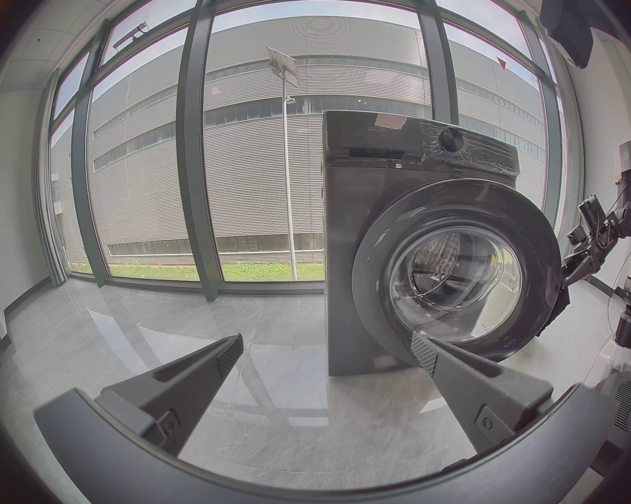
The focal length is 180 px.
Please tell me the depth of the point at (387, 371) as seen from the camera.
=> 59.0 centimeters
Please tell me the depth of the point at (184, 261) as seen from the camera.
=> 116.3 centimeters
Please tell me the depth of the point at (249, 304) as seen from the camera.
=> 106.3 centimeters
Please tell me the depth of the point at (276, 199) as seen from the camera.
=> 101.0 centimeters
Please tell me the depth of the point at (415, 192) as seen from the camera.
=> 32.7 centimeters
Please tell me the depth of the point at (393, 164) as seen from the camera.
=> 33.5 centimeters
